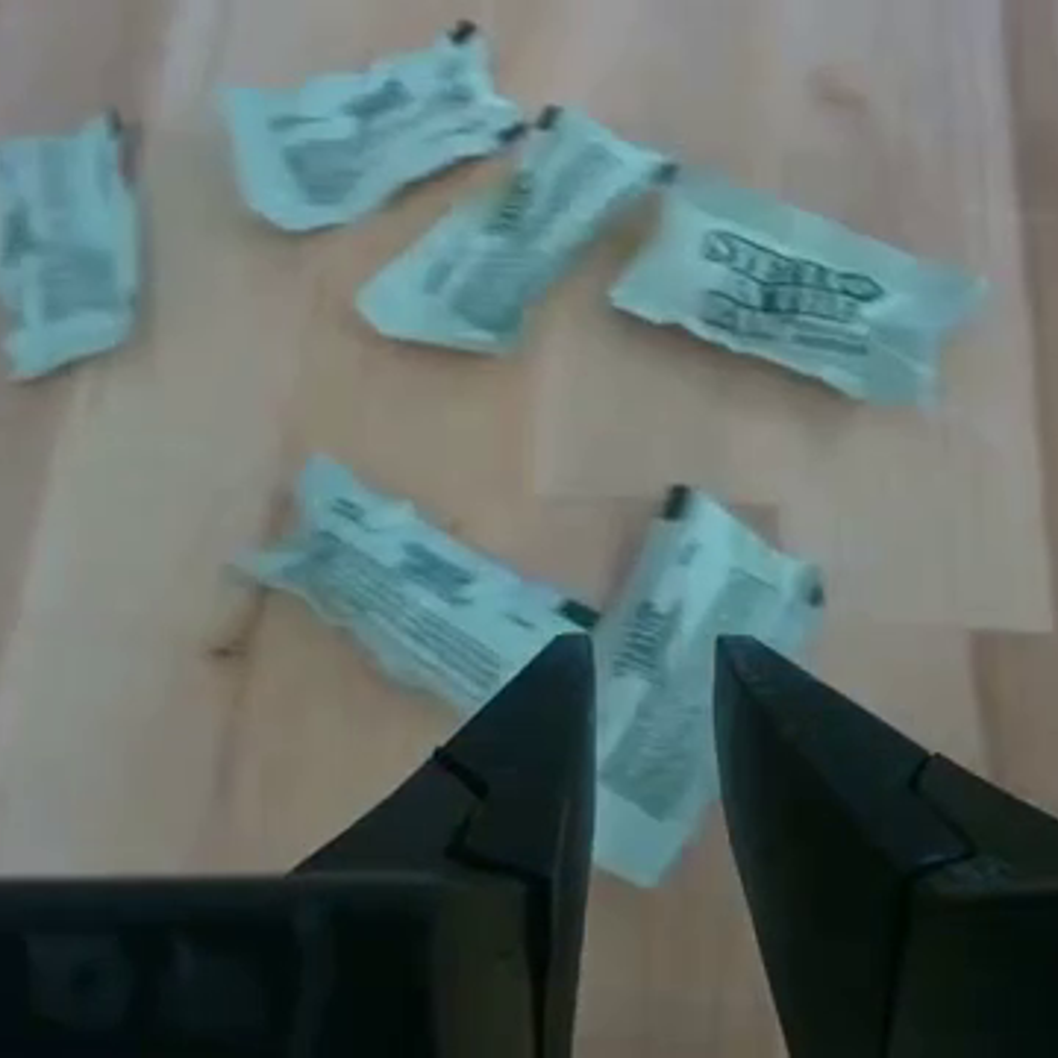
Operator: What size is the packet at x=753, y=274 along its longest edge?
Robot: That's around 5.4 cm.
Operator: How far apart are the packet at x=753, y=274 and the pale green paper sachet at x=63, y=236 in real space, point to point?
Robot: About 13.5 cm.
